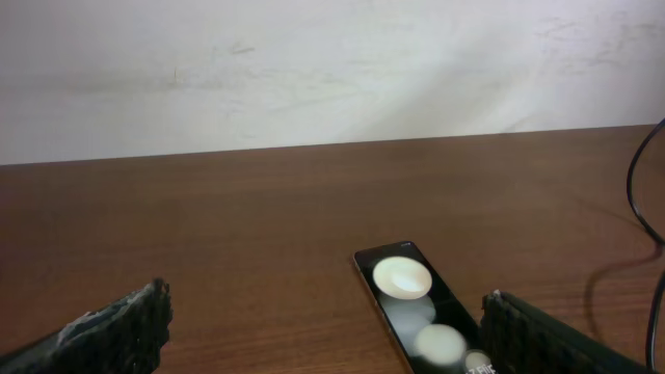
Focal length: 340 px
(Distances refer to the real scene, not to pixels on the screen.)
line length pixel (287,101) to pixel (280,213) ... 24 cm
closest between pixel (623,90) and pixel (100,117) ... pixel (100,117)
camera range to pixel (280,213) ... 43 cm
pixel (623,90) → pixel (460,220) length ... 54 cm
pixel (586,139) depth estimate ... 64 cm
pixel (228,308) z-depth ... 31 cm
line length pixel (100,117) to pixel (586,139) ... 88 cm
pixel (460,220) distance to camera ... 42 cm
